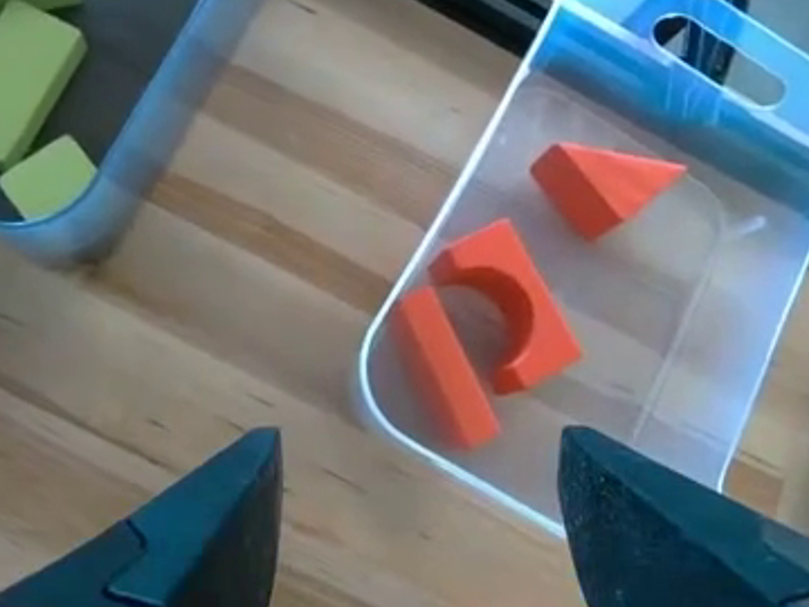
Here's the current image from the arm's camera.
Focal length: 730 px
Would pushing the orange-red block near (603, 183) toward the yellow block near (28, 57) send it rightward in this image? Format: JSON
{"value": "no"}

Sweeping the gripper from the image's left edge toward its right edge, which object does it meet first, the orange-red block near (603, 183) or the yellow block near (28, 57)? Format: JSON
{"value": "the yellow block"}

